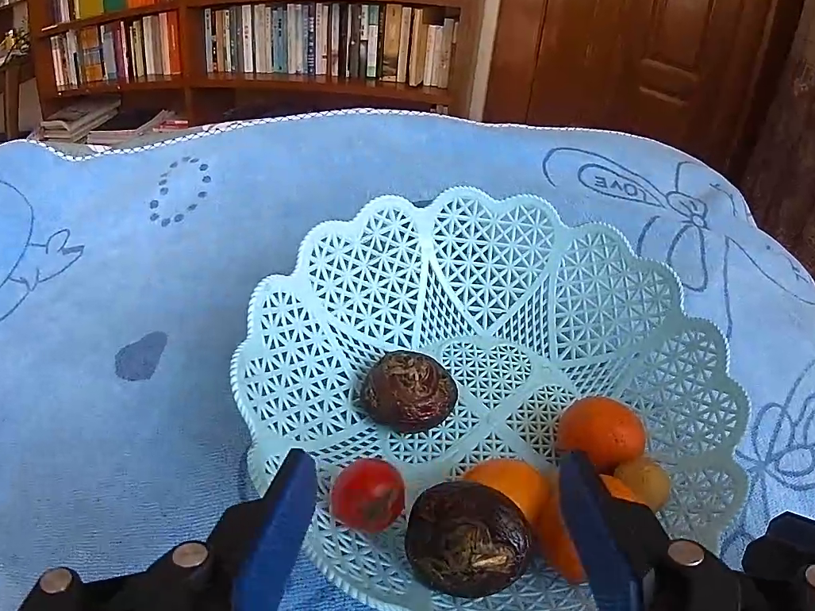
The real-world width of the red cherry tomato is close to 1.0 inches.
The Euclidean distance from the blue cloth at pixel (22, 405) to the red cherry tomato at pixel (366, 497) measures 7.8 inches.
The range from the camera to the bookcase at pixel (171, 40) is 45.0 inches.
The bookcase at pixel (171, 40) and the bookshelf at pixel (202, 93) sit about 8.6 inches from each other.
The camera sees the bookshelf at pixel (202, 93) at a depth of 49.3 inches.
